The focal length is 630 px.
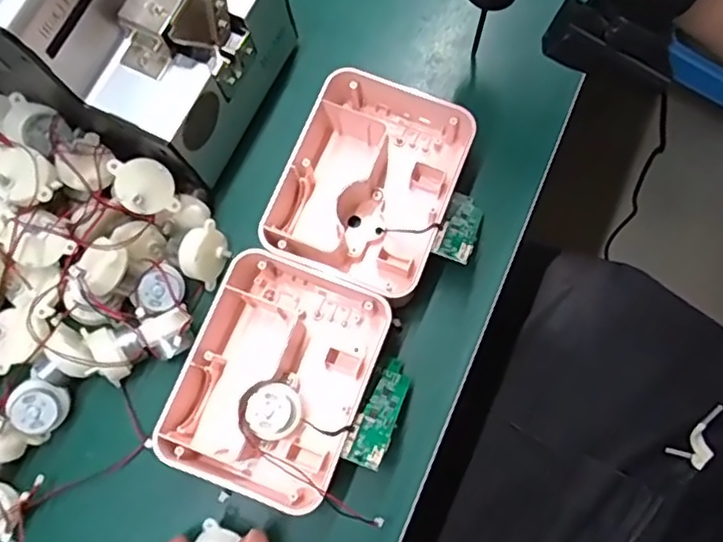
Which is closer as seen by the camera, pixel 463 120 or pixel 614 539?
pixel 463 120

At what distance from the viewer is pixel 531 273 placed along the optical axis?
61.3cm

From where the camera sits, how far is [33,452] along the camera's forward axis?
0.391 m

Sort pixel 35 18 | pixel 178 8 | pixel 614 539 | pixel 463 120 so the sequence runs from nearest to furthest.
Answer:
pixel 35 18 → pixel 178 8 → pixel 463 120 → pixel 614 539

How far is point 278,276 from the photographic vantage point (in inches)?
15.75

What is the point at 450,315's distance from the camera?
398 mm

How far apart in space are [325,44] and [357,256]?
155mm

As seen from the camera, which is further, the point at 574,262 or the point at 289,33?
the point at 574,262

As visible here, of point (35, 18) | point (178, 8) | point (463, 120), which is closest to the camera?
point (35, 18)

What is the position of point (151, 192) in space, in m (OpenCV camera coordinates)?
(-0.121, -0.046, 0.376)

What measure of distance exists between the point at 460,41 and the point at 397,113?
0.243 feet

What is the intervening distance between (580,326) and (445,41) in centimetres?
25.5

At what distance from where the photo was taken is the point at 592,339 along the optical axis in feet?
1.675

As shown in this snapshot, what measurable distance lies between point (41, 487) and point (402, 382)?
0.217m

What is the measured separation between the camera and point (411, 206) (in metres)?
0.409

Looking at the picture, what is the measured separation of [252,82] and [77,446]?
0.810 feet

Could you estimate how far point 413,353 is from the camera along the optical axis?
39.4cm

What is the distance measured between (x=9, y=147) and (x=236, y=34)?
0.144 m

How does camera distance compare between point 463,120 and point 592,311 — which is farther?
point 592,311

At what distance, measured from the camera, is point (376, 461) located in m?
0.342

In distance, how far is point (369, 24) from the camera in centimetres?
44.1

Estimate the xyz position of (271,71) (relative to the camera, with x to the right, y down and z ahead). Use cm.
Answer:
(-5.9, -13.1, 42.0)

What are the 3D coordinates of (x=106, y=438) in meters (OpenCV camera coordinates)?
(-0.153, 0.101, 0.394)
